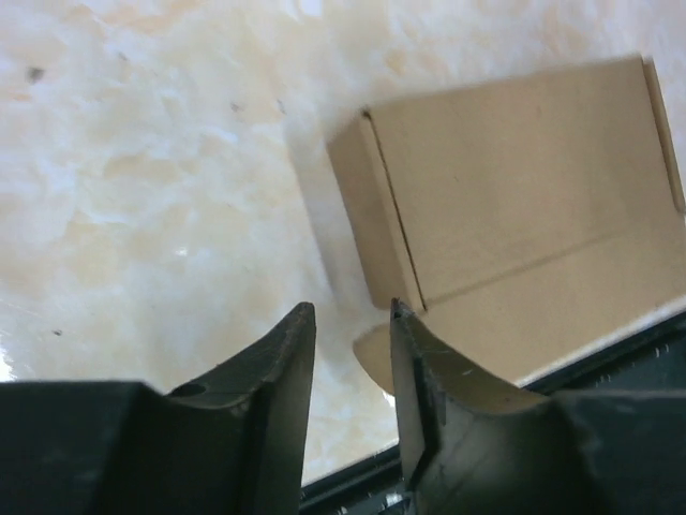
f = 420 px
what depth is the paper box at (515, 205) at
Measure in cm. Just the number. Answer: 20.0
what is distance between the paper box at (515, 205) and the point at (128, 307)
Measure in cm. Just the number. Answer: 18.8
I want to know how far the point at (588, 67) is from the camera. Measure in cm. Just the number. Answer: 21.8
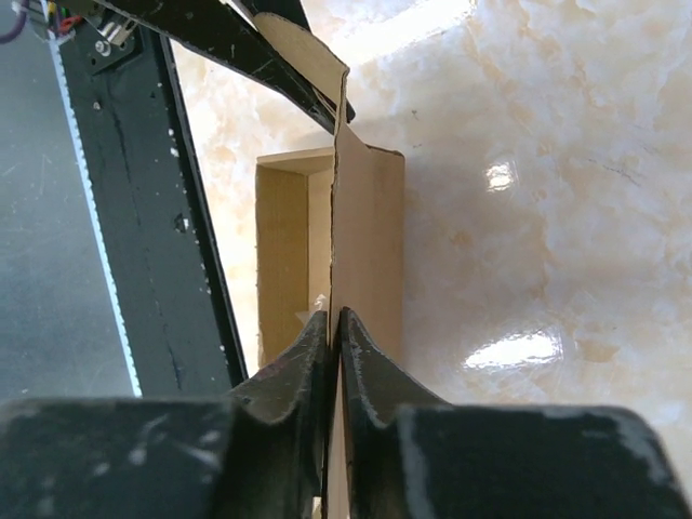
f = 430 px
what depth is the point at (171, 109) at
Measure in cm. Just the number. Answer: 38.4
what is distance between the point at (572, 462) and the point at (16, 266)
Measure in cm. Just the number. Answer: 61.7
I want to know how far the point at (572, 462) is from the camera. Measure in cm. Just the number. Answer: 3.1
